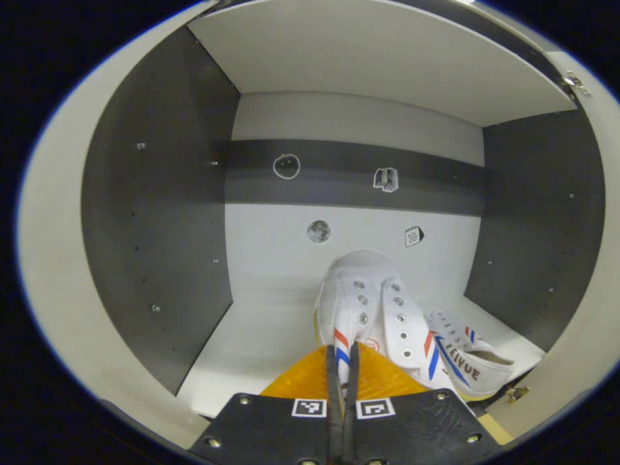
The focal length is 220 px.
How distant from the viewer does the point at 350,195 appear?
0.495m

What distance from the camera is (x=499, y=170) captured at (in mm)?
391

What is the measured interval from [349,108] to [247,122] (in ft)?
0.826

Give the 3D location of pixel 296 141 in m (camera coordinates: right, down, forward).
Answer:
(-0.037, -0.241, 0.467)

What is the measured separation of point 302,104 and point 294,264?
0.453 meters

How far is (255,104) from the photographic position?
43.6cm

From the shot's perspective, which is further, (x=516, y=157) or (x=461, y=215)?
(x=461, y=215)

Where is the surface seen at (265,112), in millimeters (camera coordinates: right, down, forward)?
(-118, -326, 446)

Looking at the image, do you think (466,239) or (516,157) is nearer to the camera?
(516,157)

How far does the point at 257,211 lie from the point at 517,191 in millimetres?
630

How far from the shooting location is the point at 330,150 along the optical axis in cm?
47.3

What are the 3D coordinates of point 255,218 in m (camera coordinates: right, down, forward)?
(-0.128, -0.037, 0.503)

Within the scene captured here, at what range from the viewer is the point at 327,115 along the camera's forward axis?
462mm

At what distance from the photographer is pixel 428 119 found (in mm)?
467

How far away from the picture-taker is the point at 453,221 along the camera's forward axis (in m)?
0.507

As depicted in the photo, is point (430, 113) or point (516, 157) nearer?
point (516, 157)

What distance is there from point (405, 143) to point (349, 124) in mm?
158

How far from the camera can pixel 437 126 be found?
469 mm

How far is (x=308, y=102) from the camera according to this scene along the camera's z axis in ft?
1.475

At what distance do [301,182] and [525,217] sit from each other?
1.763ft

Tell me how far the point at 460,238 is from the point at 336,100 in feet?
1.812
